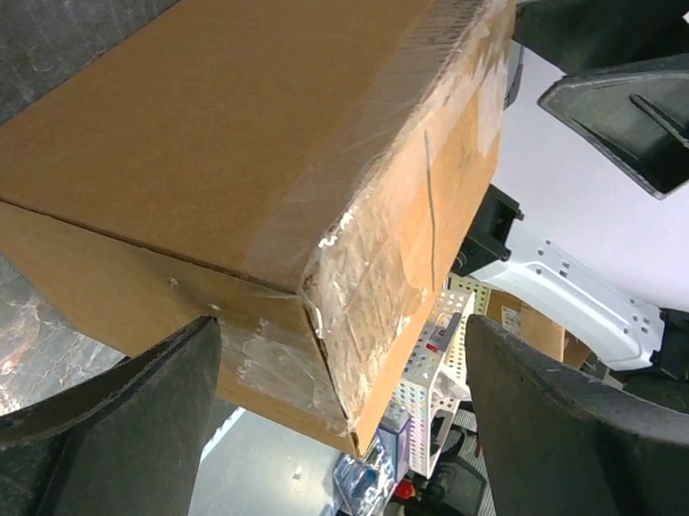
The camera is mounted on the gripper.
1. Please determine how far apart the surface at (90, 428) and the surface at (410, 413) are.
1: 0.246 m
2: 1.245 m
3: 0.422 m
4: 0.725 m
4
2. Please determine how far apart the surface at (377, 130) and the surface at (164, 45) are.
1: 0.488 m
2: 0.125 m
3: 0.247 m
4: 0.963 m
2
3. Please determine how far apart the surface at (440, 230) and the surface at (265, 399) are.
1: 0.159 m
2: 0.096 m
2
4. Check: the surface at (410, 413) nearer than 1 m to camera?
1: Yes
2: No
1
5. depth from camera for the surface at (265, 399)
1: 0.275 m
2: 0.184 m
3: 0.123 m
2
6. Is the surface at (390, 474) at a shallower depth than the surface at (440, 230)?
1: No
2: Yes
1
